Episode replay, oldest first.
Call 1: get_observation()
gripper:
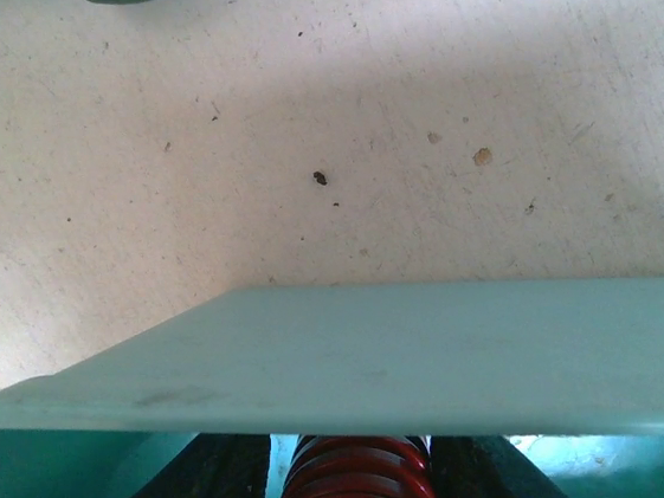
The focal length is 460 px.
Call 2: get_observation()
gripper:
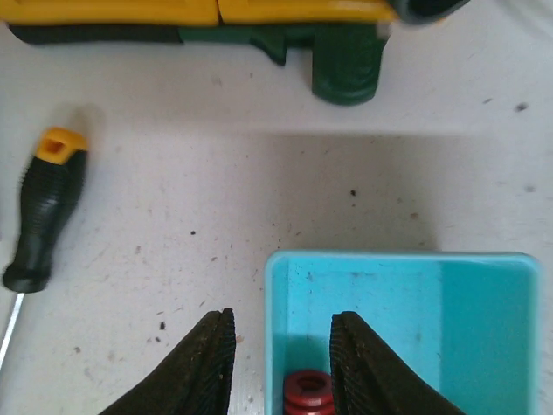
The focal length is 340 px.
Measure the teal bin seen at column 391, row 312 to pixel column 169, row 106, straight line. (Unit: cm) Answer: 18.2
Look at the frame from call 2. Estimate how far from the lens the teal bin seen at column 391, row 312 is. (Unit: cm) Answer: 19.8
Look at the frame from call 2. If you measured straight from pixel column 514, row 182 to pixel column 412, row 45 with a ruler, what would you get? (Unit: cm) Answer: 10.2
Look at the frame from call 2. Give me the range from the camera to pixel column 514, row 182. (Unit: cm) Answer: 19.9
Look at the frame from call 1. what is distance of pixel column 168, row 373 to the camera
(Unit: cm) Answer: 6.1
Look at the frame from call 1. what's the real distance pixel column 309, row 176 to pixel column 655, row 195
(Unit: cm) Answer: 8.2
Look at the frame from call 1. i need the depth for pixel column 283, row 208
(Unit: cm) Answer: 11.6
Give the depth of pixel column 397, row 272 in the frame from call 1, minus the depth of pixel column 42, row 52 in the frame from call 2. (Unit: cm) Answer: -9.8
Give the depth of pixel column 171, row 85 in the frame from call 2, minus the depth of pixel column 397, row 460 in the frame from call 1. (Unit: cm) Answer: 13.1
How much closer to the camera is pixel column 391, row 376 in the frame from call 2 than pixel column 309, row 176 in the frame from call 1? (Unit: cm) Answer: 5.6
